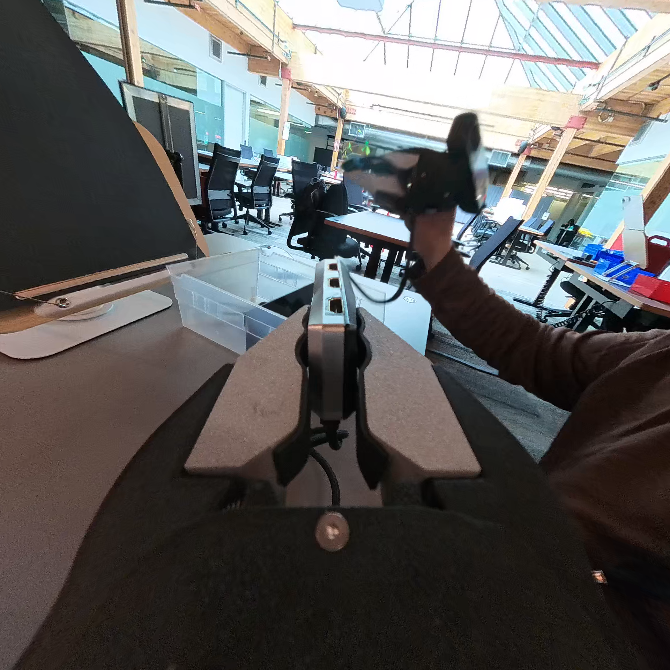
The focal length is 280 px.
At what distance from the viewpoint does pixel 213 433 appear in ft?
0.23

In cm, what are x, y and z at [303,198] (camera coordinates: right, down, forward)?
(-24.5, -107.1, 220.4)

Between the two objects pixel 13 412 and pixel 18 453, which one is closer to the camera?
pixel 18 453

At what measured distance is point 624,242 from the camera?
2.00 metres

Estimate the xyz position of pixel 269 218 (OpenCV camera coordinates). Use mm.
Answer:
(-1115, -1977, 4789)

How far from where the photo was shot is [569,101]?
4804 millimetres

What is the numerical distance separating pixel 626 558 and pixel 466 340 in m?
0.31

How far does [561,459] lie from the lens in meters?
0.34

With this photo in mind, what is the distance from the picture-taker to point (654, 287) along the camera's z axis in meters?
1.68

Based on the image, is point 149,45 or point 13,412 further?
point 149,45

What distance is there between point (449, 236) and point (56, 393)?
536 millimetres

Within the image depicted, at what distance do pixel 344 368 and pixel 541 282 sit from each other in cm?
602.2

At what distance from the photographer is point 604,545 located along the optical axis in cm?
25.0

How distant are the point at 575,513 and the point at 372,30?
23.273 feet

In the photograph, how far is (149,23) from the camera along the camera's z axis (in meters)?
4.59

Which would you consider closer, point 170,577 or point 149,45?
point 170,577

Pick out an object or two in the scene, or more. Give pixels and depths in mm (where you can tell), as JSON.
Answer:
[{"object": "white stand", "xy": [83, 319]}, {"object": "brown sleeve", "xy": [507, 326], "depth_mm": 452}, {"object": "thin black cord", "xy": [328, 471]}, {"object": "brown desk", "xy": [90, 399], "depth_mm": 313}, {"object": "grey metal switch", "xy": [328, 333], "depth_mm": 97}, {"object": "clear plastic bin", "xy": [224, 290]}]

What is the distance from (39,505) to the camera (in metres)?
0.22
